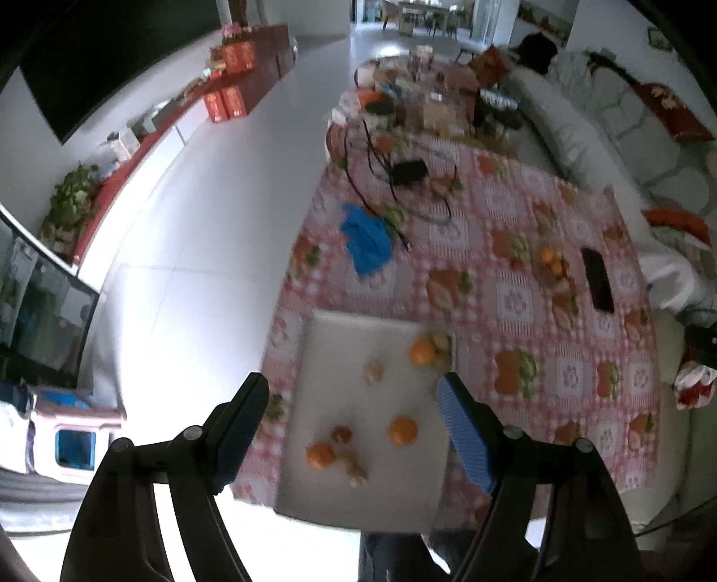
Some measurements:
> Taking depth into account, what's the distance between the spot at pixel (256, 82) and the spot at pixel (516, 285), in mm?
2253
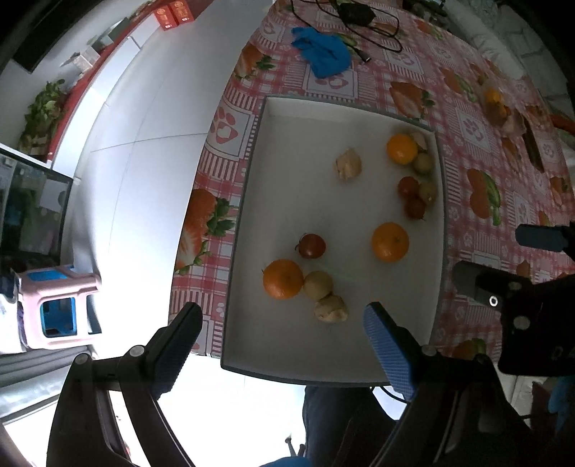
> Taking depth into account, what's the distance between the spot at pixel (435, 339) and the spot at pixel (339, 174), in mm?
222
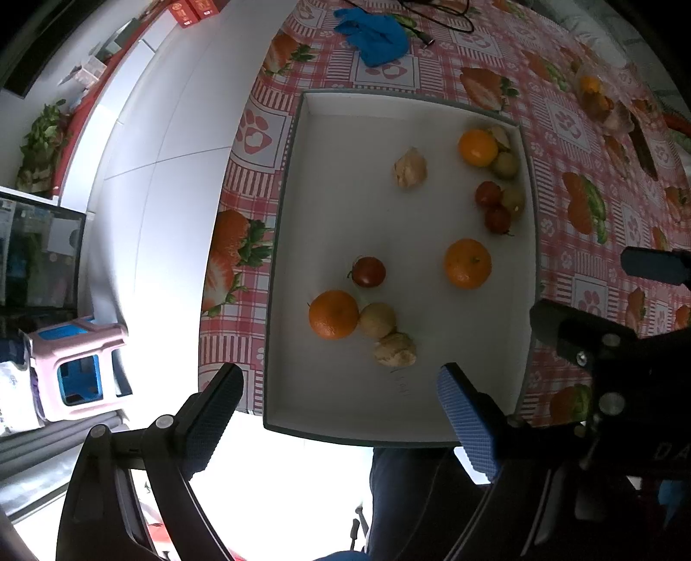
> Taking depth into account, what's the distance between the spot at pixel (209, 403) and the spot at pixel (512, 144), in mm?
299
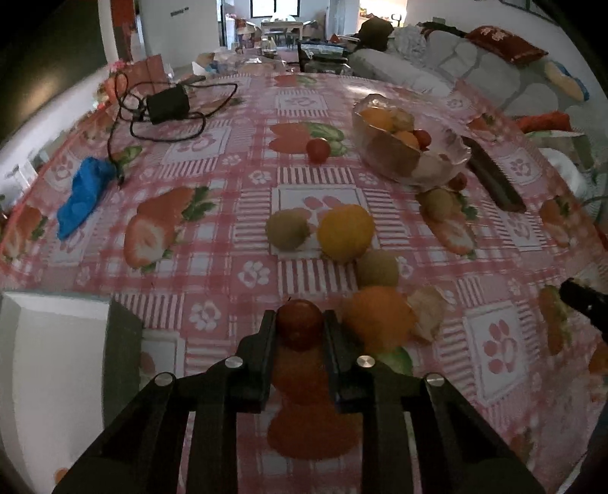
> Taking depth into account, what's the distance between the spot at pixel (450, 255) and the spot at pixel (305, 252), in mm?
114
